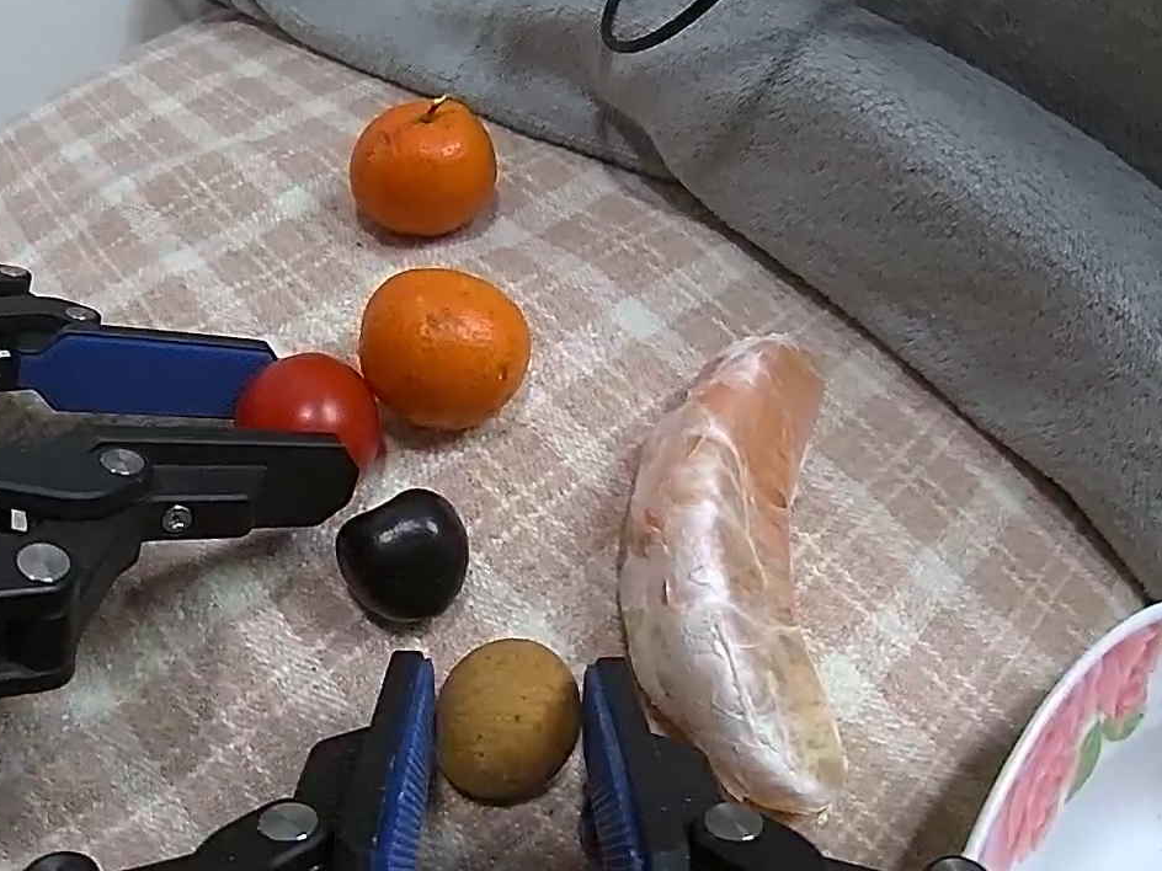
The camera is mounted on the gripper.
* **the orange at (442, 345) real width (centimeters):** 3.5
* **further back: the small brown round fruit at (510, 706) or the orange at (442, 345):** orange
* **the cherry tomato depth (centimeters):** 14.6
